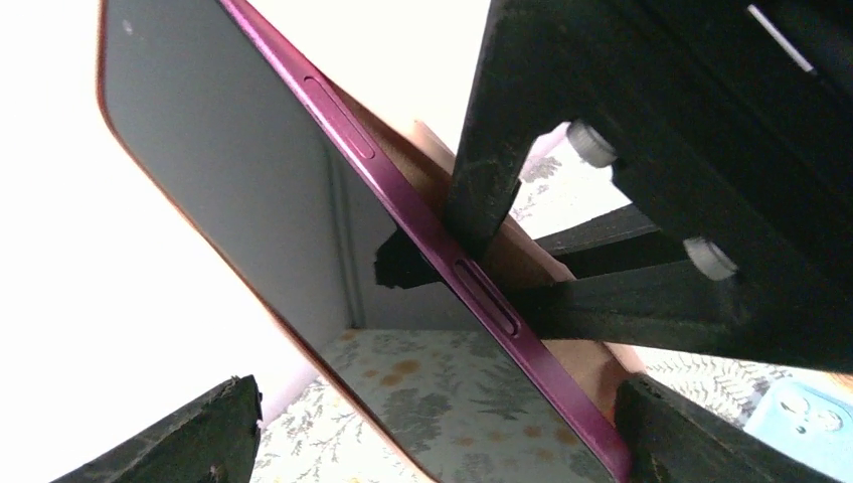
- Is the phone at (801, 420) still farther away than 25 centimetres along the line the tool tip is pointing? Write 1 for yes and 0 for no.
- 0
- sideways offset the phone at (801, 420) vs gripper
Report lengths in centimeters. No need to be exact. Don't use digits.
- right: twenty-six centimetres
